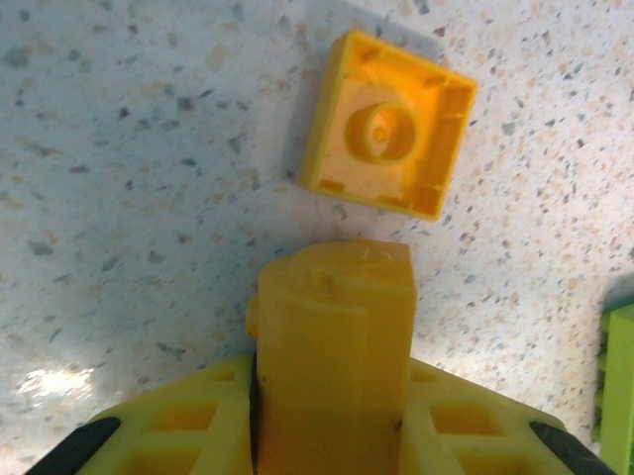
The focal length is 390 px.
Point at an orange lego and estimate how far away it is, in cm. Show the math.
Pixel: (392, 111)
Opposite edges: (317, 105), (459, 144)
Apparent size = √((459 − 317)² + (144 − 105)²) = 147 px
Physical size ≈ 3.2 cm
Depth = focal length × physical size / apparent size = 390 × 3.2 / 147 = 8.5 cm
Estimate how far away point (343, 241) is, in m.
0.094
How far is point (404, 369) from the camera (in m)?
0.067
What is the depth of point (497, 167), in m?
0.106
